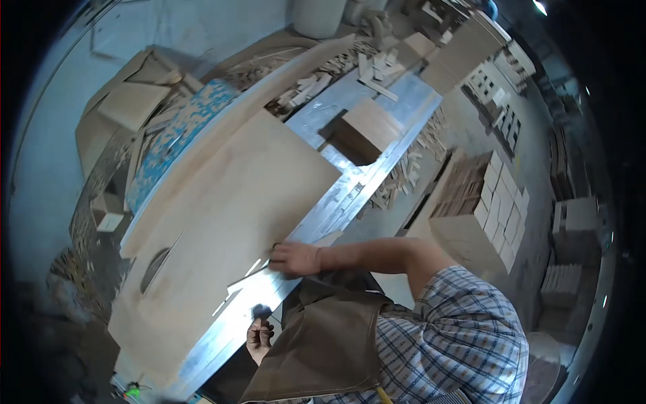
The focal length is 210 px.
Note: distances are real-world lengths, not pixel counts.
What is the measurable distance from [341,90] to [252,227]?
23.09 inches

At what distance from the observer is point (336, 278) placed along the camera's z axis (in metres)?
0.72

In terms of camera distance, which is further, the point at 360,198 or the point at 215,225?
the point at 360,198

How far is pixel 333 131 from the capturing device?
2.094ft

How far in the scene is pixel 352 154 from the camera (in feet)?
2.12

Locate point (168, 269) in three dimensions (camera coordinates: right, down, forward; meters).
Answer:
(-0.502, 0.197, 0.517)

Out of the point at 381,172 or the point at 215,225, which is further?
the point at 381,172

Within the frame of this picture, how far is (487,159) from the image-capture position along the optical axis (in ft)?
3.94

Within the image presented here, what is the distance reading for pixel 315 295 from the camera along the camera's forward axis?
51.9 centimetres

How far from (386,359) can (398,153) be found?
2.194ft

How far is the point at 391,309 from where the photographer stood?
0.33 metres

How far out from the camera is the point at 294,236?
596mm

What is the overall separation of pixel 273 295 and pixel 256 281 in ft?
0.22

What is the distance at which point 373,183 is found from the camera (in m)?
0.66

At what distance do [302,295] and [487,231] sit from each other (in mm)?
1203

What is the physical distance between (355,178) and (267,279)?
0.42 meters

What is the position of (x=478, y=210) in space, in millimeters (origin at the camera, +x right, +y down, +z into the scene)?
(964, 10, 1000)

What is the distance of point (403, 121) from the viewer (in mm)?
717

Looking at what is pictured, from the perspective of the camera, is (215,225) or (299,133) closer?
(215,225)

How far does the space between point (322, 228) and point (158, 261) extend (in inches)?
22.55

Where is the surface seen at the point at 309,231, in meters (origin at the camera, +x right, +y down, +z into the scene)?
(-0.038, 0.065, 0.606)
